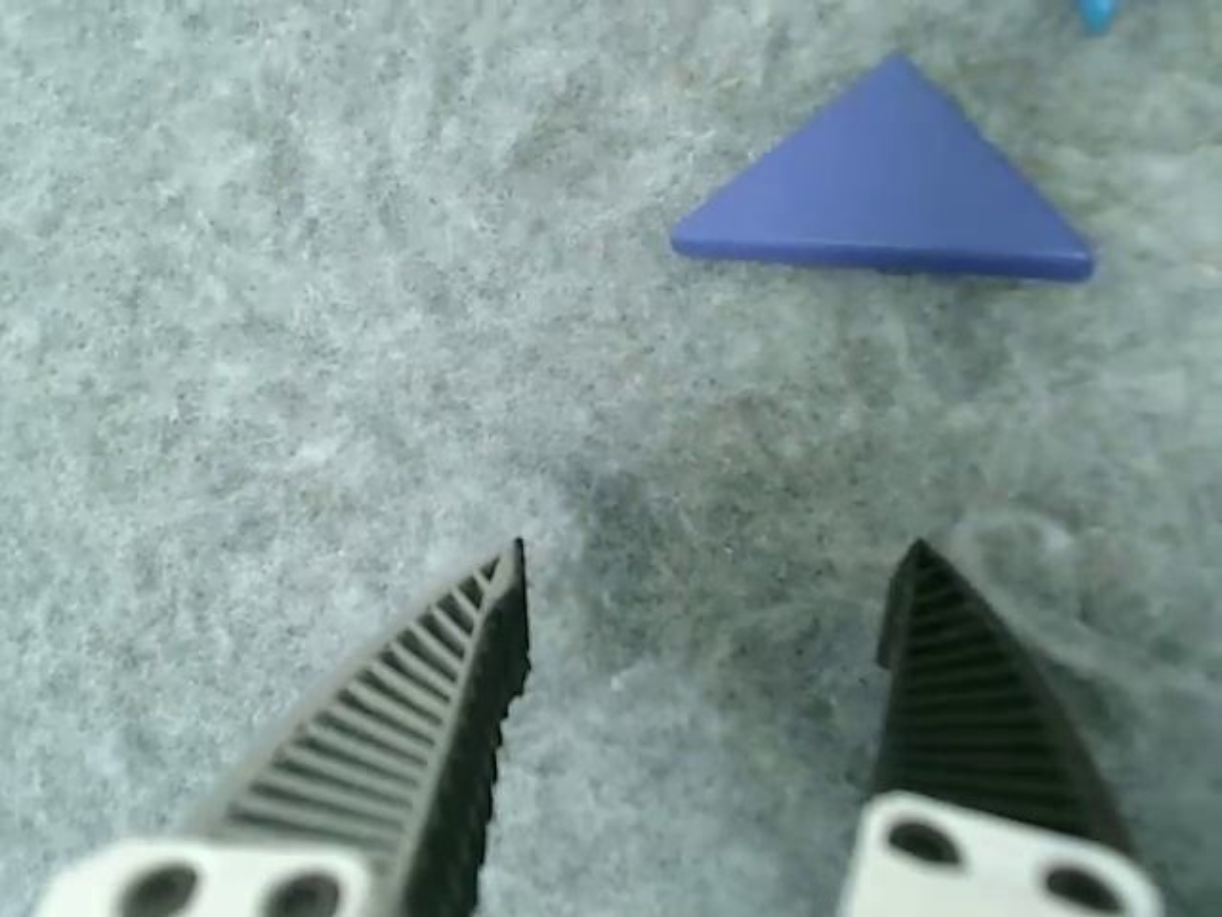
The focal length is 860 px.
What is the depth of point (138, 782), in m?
0.17
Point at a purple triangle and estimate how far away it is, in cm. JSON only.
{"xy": [886, 182], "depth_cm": 13.0}
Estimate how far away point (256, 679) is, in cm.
16.2
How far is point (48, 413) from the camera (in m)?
0.18
